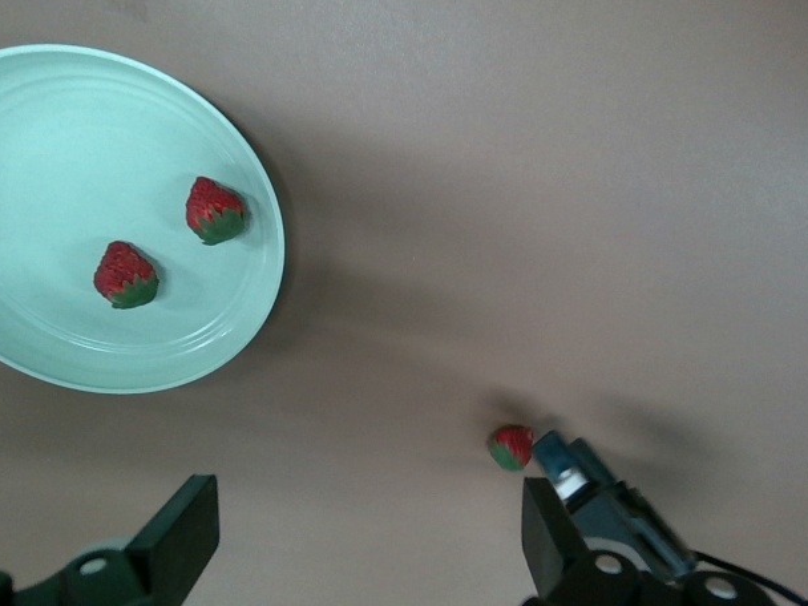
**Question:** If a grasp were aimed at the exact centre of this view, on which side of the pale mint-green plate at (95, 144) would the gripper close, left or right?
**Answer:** right

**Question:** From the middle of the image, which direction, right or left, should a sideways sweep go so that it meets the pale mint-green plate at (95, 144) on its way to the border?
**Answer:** left

